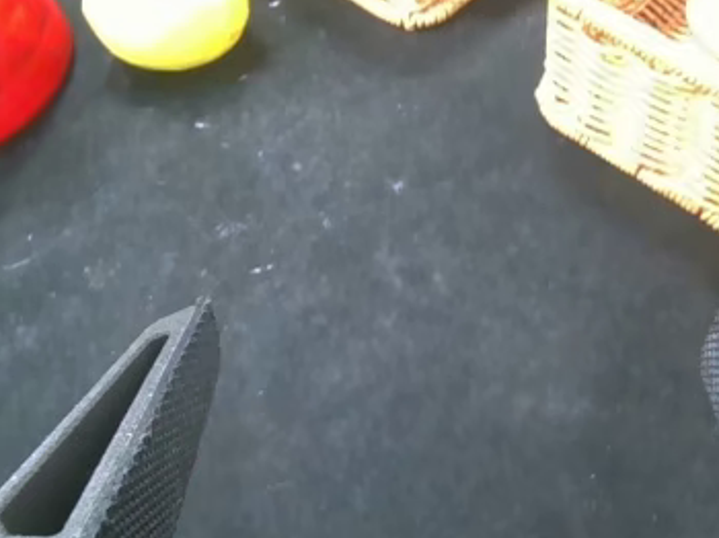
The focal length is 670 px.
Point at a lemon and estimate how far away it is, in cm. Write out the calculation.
Position in the image: (171, 27)
Endpoints: (91, 28), (243, 28)
Apparent span = 243 − 91 = 152 px
True span ≈ 7.5 cm
Depth = focal length × true span ÷ apparent span = 670 × 7.5 ÷ 152 = 33.1 cm
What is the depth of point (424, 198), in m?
0.305
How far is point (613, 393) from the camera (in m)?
0.252
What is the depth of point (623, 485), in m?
0.237
